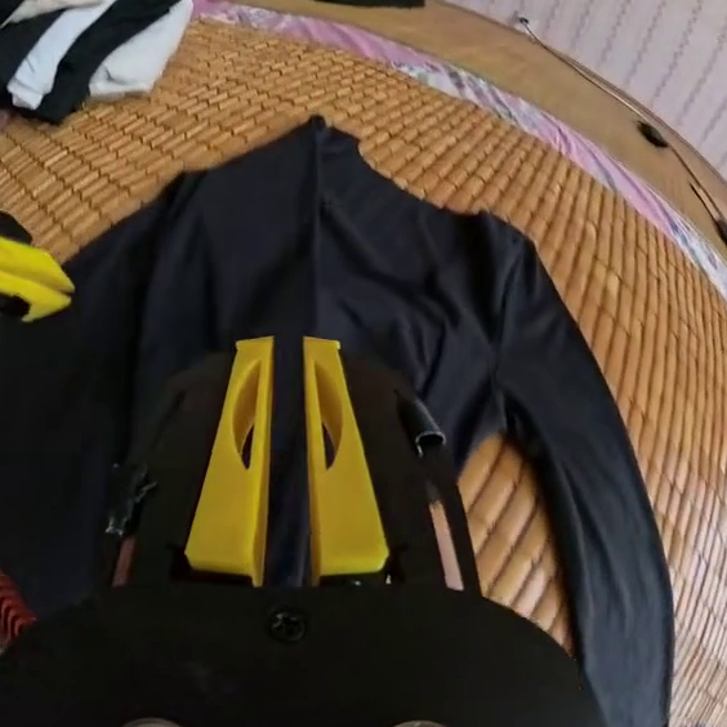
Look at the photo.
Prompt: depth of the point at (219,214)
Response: approx. 12.4 in

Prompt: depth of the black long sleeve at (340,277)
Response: approx. 13.4 in

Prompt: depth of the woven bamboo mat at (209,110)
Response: approx. 17.1 in

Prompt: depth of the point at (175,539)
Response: approx. 2.2 in

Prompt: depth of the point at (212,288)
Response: approx. 11.4 in

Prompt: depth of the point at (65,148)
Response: approx. 13.9 in

